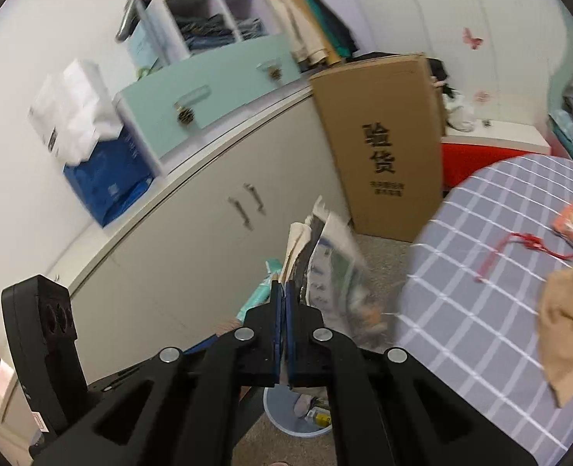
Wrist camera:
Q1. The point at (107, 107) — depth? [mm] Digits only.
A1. 448

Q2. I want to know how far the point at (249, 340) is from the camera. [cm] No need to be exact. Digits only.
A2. 7

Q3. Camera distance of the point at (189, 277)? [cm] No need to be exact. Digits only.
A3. 59

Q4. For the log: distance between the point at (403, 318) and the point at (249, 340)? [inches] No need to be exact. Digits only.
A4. 6

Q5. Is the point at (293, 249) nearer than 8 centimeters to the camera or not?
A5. nope

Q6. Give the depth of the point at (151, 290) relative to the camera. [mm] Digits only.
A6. 514

